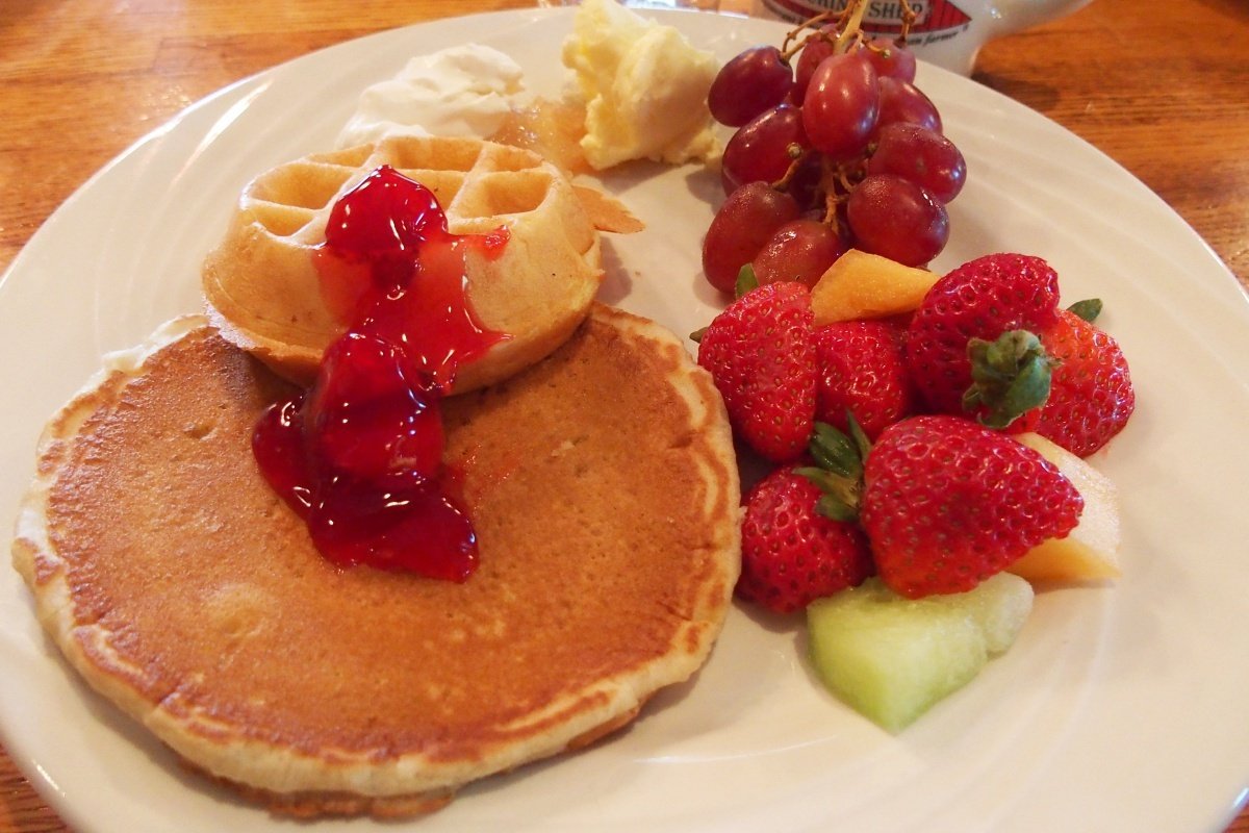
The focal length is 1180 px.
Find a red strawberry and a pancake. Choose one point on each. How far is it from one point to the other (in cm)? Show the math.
Red strawberry: pixel (957, 505), depth ≈ 19.9 cm
Pancake: pixel (379, 639), depth ≈ 20.3 cm
Gap in the image plane ≈ 10.1 cm
Depth gap = 20.3 - 19.9 = 0.4 cm
Straight-line distance = √(gap in the image plane² + depth gap²) = √(10.1² + 0.4²) = 10.1 cm
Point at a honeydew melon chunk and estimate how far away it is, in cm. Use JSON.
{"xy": [912, 644], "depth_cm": 20.2}
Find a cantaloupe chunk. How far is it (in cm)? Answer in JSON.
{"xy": [1086, 536], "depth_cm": 21.6}
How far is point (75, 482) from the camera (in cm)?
21.9
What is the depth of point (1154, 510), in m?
0.23
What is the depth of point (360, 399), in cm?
21.2
